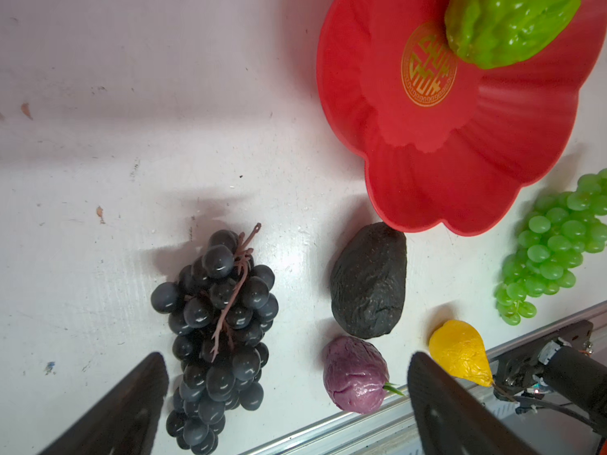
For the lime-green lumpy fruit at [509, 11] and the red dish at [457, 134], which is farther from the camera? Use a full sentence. Seen from the camera, of the lime-green lumpy fruit at [509, 11] and the red dish at [457, 134] the further one is the red dish.
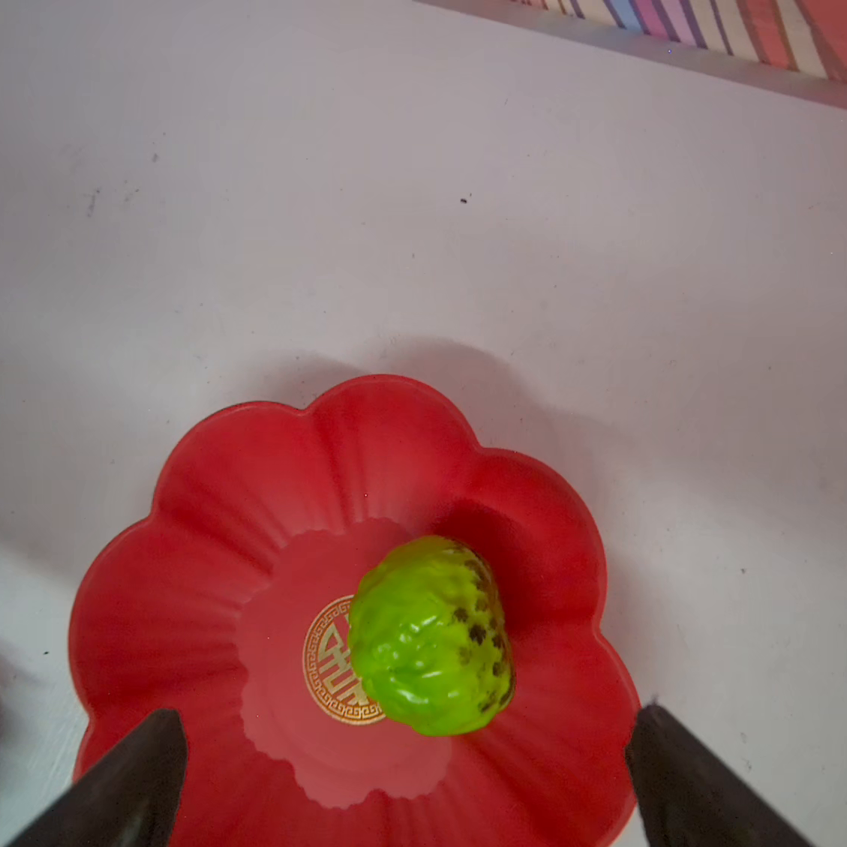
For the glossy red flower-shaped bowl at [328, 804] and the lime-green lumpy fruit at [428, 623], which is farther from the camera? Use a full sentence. Seen from the camera, of the glossy red flower-shaped bowl at [328, 804] and the lime-green lumpy fruit at [428, 623] the further one is the glossy red flower-shaped bowl.
